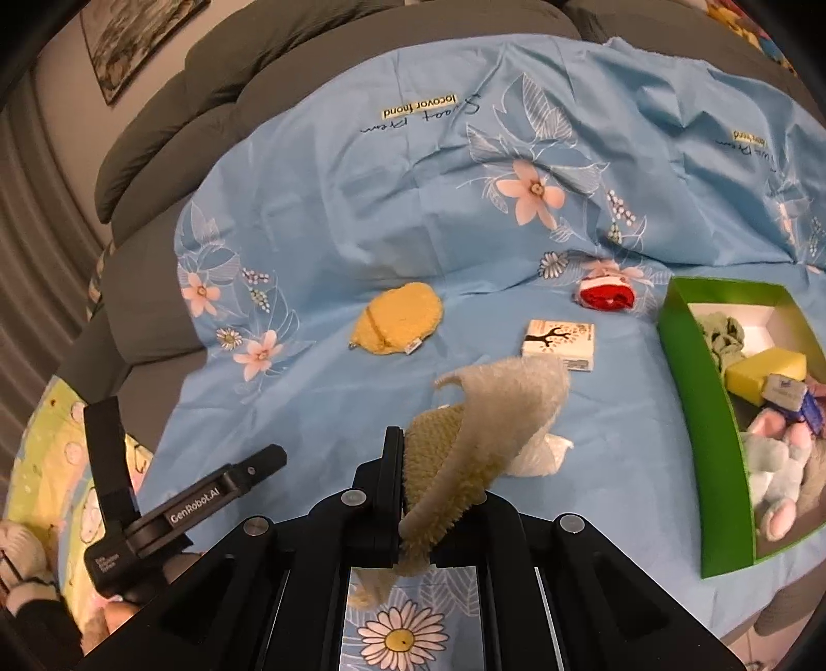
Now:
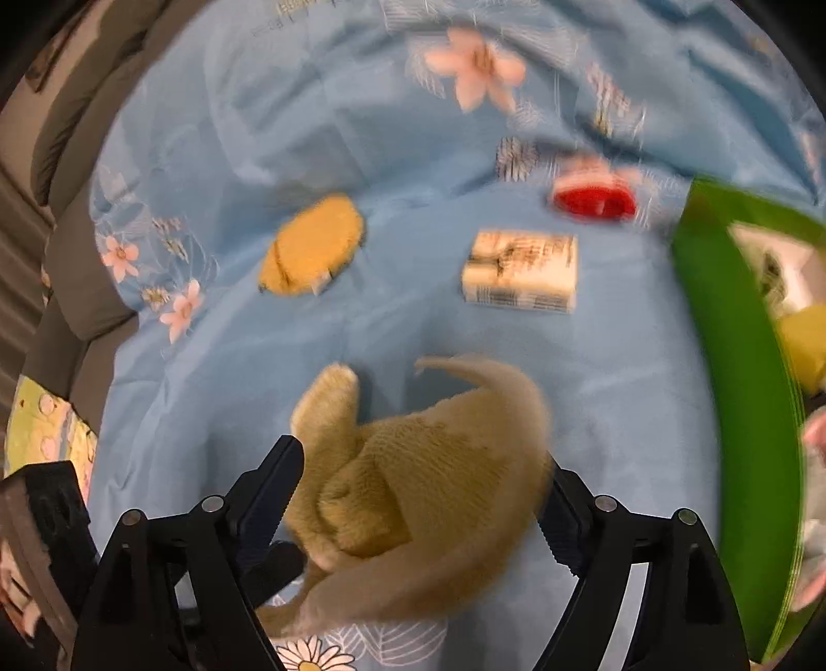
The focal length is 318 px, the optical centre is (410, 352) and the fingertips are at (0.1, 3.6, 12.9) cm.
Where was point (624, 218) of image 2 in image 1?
[627, 306]
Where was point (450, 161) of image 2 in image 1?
[506, 263]
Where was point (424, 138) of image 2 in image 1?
[488, 243]
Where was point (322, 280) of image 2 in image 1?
[413, 344]
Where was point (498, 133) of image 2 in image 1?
[543, 244]
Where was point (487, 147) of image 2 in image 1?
[533, 254]
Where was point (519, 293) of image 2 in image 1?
[558, 358]
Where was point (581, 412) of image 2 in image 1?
[596, 430]
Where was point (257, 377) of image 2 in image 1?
[351, 414]
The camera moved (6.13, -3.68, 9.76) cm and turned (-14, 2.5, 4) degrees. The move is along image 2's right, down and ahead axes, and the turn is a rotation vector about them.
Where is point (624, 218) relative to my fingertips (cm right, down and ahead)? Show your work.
Same point in image 1: (627, 306)
Lens distortion: too large to triangulate
Estimated depth: about 18.7 cm
Right of the camera: about 16.4 cm
Down from the camera: about -10.2 cm
From the fingertips = (right, down, depth) - fingertips = (16.4, -10.2, 18.7) - (0.1, 3.6, 12.9) = (16.3, -13.8, 5.8) cm
Would the fingertips close on that exact spot? no
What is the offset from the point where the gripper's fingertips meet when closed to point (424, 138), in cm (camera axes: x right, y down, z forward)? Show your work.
Same point in image 1: (488, 243)
Lens distortion: too large to triangulate
Estimated depth: about 25.2 cm
Right of the camera: about 1.3 cm
Down from the camera: about -20.3 cm
From the fingertips = (right, down, depth) - fingertips = (1.3, -20.3, 25.2) - (0.1, 3.6, 12.9) = (1.2, -23.9, 12.3) cm
Would the fingertips close on that exact spot? no
